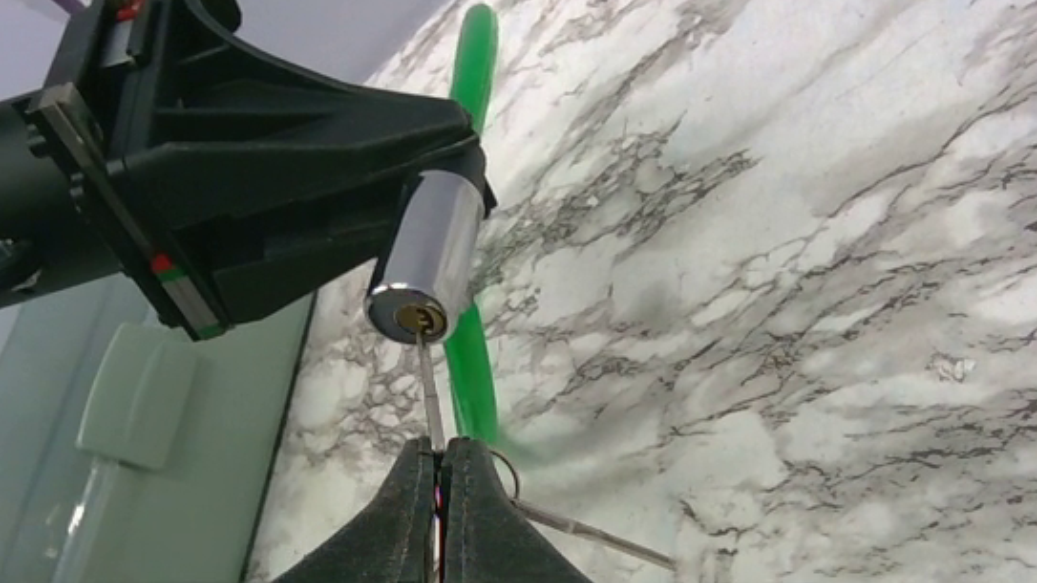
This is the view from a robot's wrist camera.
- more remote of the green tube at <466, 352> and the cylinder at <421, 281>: green tube
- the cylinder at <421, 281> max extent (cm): 4.5
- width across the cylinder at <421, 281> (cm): 1.9
